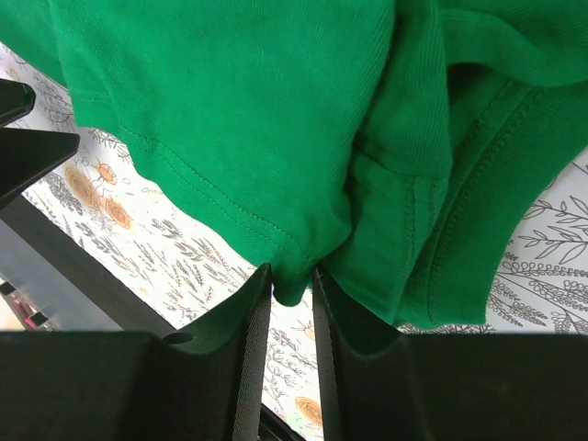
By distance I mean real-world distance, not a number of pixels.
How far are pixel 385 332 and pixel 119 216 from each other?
256mm

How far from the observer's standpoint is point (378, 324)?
0.085 meters

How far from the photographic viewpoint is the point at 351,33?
0.080m

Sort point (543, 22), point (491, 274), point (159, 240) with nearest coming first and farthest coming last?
point (543, 22) → point (491, 274) → point (159, 240)

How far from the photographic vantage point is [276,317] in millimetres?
235

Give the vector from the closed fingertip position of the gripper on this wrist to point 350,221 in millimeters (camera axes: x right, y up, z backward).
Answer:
(20, 20, 26)

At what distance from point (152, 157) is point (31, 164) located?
0.100 metres

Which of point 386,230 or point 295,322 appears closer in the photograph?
point 386,230

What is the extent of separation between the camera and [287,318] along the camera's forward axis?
0.745 ft

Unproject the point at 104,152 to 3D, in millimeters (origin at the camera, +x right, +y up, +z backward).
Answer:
(-126, 48, -237)

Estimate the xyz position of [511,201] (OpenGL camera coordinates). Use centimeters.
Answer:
(6.4, 0.7, -10.6)

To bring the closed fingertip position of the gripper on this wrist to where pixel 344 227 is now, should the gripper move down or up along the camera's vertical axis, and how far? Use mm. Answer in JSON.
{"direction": "up", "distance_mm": 18}

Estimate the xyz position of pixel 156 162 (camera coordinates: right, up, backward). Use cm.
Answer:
(-6.3, 2.8, -16.4)

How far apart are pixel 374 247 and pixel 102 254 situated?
1.023 ft

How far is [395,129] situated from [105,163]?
219 mm

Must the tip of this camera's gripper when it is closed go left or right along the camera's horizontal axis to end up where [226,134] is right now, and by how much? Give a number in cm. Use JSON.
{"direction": "left", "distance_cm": 2.4}

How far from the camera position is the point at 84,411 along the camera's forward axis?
0.030 meters

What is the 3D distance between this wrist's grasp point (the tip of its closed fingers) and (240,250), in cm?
2.8

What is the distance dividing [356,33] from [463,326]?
12.4 cm

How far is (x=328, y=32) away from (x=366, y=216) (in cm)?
5.7

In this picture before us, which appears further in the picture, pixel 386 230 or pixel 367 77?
pixel 386 230

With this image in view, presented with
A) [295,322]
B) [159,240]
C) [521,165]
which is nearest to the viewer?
[521,165]

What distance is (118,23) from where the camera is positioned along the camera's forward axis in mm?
129

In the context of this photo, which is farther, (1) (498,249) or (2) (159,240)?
(2) (159,240)

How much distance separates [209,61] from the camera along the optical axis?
120 millimetres

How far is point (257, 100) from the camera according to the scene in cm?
11.7

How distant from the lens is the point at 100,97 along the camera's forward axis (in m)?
0.164
